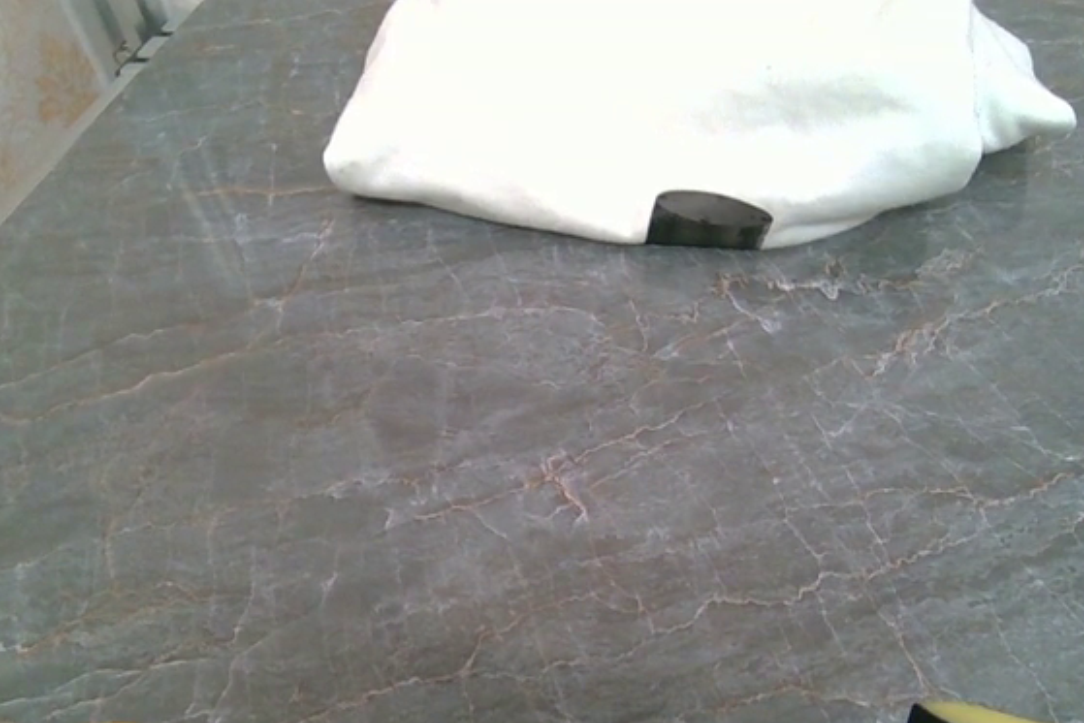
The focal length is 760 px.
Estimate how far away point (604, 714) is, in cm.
16.0
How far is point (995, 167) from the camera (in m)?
0.266
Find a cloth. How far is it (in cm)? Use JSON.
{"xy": [784, 121], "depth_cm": 22.5}
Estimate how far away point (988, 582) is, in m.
0.172
